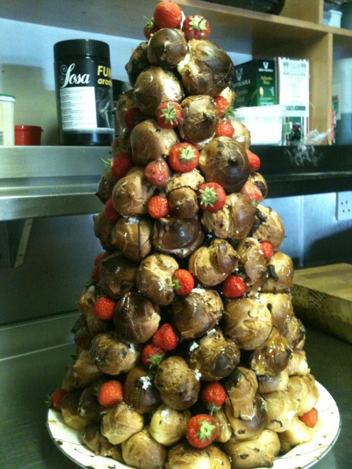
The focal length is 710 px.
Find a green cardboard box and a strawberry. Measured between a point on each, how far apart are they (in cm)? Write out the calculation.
Green cardboard box: at (255, 83), depth ≈ 137.7 cm
Strawberry: at (201, 430), depth ≈ 82.3 cm
Difference in the image plane ≈ 53.3 cm
Depth difference = 137.7 - 82.3 = 55.4 cm
Straight-line distance = sqrt(difference in the image plane^2 + depth difference^2) = sqrt(53.3^2 + 55.4^2) = 76.9 cm
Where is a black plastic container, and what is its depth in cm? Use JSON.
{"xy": [84, 92], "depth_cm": 113.5}
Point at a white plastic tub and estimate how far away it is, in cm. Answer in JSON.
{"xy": [263, 123], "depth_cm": 132.0}
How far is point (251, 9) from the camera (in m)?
1.307
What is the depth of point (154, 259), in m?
0.852
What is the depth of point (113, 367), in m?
0.860
